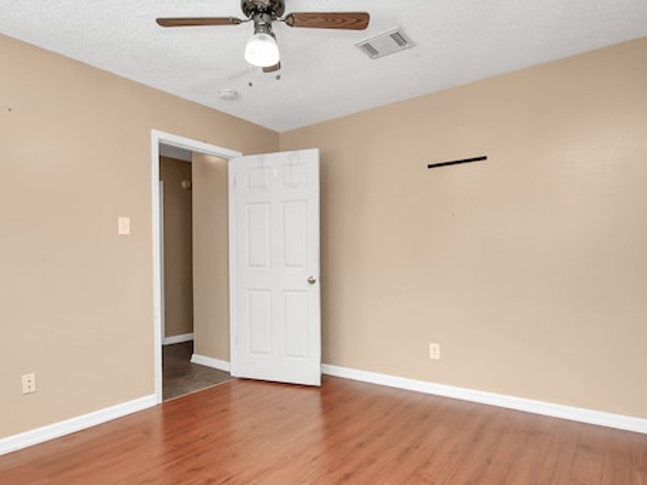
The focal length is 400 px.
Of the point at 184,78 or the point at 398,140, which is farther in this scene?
the point at 398,140

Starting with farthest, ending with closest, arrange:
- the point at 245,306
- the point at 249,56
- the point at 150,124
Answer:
1. the point at 245,306
2. the point at 150,124
3. the point at 249,56

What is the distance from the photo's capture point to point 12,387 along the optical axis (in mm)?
2317

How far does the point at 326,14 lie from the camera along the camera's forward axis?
1894 millimetres

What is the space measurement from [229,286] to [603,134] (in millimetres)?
3217

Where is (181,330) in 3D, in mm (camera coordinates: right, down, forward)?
(-1975, 1226, 5450)

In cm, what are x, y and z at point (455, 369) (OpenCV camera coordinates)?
(105, 102, 323)

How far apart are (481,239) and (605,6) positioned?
155cm

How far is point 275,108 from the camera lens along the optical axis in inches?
146

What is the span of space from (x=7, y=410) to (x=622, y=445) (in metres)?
3.65

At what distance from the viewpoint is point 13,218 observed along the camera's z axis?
7.77ft

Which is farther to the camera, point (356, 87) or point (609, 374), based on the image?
point (356, 87)

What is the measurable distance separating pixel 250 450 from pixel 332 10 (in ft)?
8.32

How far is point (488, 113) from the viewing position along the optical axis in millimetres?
3168

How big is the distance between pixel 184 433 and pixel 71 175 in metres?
1.87

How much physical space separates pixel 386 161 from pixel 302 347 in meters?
1.83

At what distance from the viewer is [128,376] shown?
2.90 metres

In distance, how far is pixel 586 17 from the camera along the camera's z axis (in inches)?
94.6

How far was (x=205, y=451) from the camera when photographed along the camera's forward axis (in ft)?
7.59

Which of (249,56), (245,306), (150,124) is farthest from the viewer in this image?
(245,306)

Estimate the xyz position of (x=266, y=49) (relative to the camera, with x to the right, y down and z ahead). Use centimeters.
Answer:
(-25, -85, 180)

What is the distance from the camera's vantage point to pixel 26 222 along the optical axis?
2425mm

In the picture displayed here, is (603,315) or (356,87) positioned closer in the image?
(603,315)
